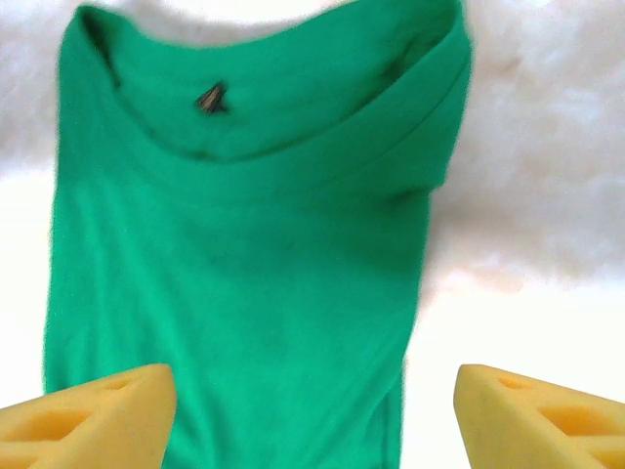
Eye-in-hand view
[INFO] left-right and up-down from the gripper's centerline to the t-shirt located at (246, 183) (m; positive means right and down): [-0.031, -0.019]
[INFO] distance camera to the t-shirt located at (246, 183) (m): 0.177
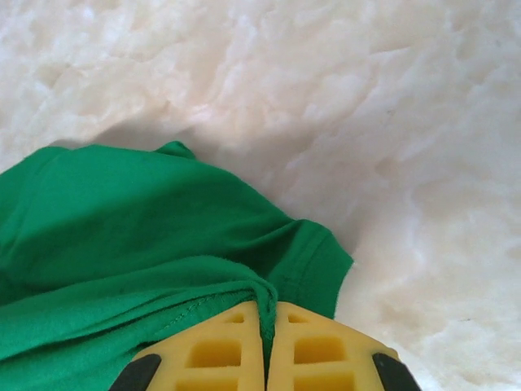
[INFO] distance camera to the t-shirt located at (129, 246) (m): 0.219
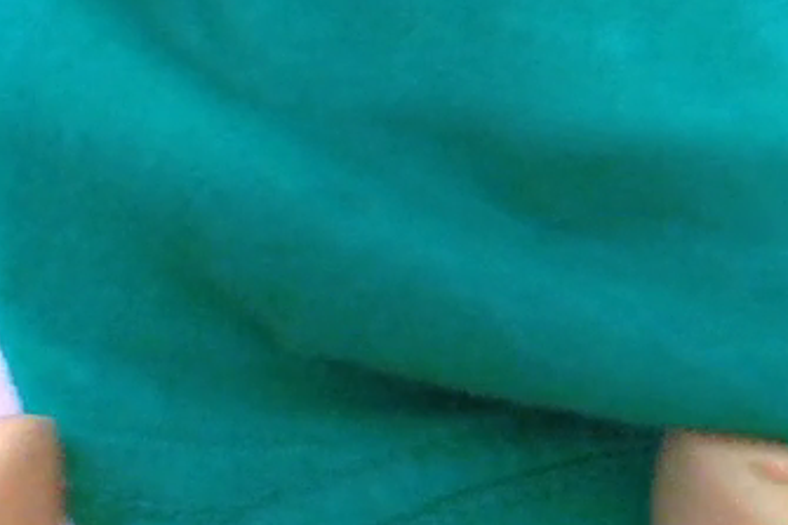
[INFO] distance camera to the green cloth located at (546, 17) (m): 0.099
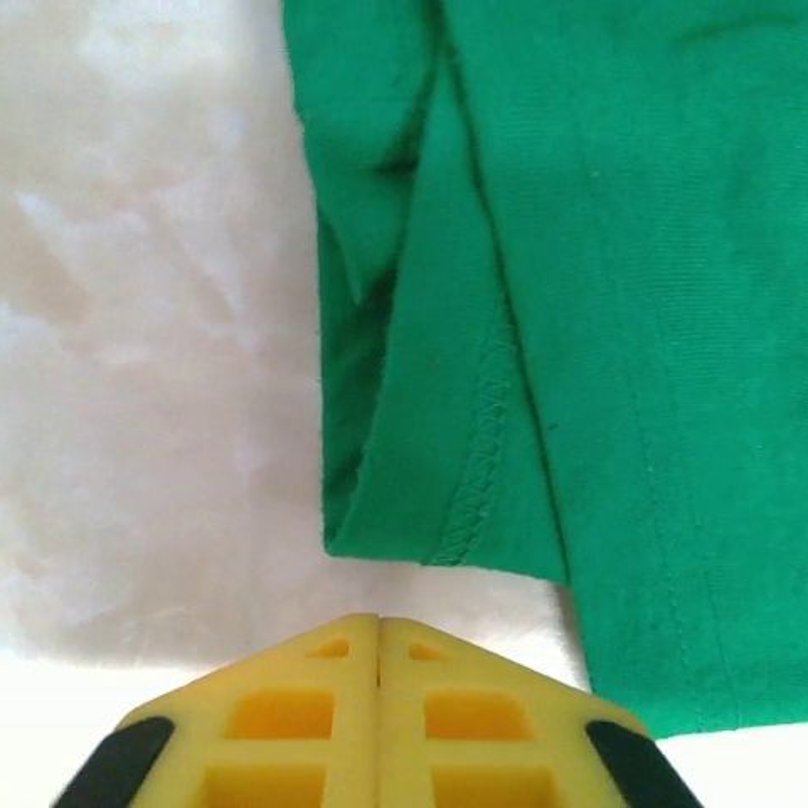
[INFO] distance camera to the green cloth located at (623, 226) (m): 0.096
